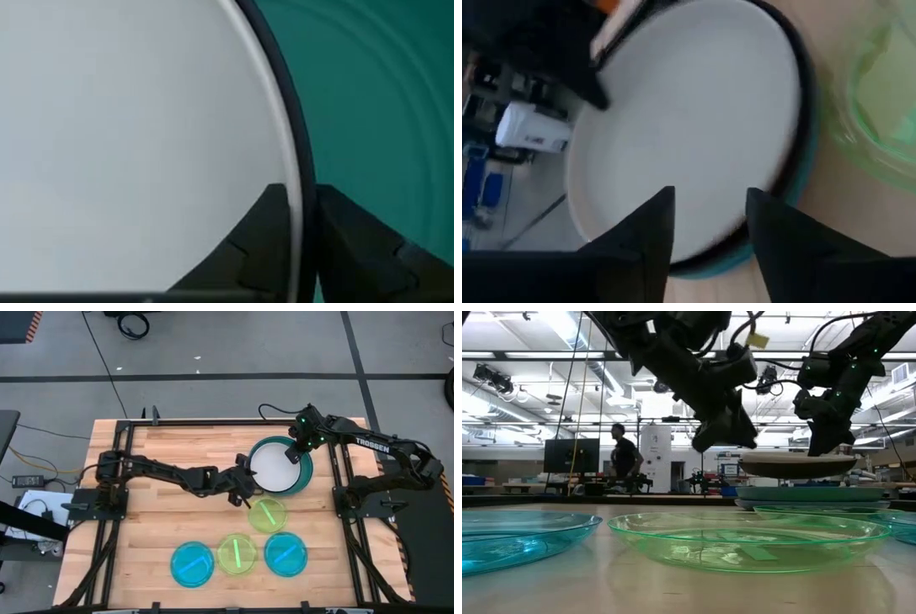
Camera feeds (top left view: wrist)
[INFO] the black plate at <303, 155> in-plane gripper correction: left: 0.001 m; up: 0.010 m
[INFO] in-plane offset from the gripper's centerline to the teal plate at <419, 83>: right: 0.057 m; up: 0.006 m
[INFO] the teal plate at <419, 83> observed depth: 0.191 m
